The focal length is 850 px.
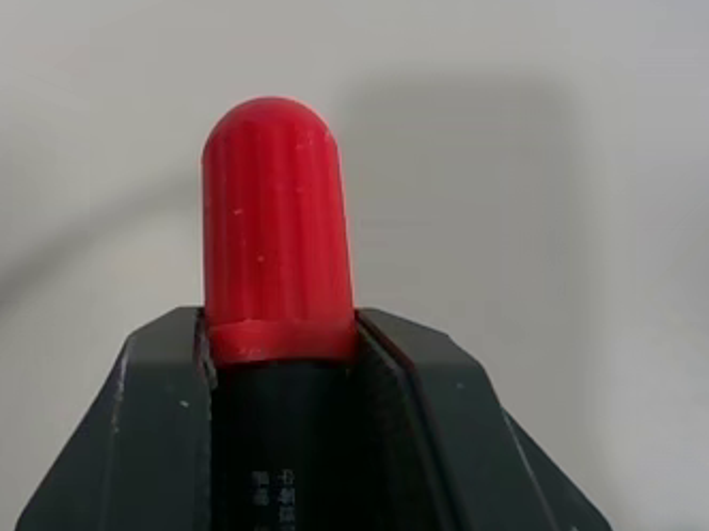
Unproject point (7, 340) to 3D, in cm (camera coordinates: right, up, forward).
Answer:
(-6.3, -1.4, 14.6)

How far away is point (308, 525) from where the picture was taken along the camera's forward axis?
0.271 feet

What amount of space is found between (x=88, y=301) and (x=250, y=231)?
69 mm

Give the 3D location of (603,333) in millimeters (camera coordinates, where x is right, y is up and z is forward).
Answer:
(44, -12, 160)

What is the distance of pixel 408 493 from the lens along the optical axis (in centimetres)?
7.2

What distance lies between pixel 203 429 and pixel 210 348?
0.80 inches

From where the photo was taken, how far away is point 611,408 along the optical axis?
15.3 centimetres

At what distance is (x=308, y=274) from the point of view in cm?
9.2

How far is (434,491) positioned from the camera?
0.067 m

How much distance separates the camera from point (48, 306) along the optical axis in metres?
0.150

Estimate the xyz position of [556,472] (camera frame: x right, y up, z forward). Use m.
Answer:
(0.016, -0.017, 0.071)

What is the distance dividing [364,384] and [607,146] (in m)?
0.111

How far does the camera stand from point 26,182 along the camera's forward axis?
0.530 feet

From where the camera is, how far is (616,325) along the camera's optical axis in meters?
0.161

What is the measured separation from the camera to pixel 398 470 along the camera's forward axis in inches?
2.96

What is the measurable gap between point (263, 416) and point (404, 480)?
0.018 metres
